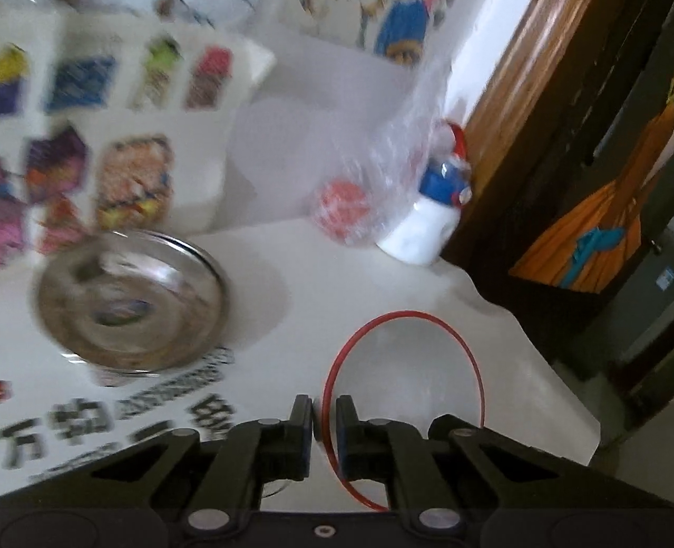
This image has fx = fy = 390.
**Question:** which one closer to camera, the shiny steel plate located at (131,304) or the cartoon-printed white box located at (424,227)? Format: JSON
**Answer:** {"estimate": "shiny steel plate"}

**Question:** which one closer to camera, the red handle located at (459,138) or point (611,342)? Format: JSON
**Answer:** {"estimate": "red handle located at (459,138)"}

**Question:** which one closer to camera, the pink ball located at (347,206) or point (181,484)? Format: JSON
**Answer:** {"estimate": "point (181,484)"}

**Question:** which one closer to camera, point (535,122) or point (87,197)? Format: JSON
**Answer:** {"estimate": "point (87,197)"}

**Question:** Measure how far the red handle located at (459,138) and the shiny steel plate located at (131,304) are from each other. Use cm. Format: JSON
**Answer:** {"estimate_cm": 45.8}

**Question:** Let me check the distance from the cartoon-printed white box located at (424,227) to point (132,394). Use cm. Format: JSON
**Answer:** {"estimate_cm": 39.4}

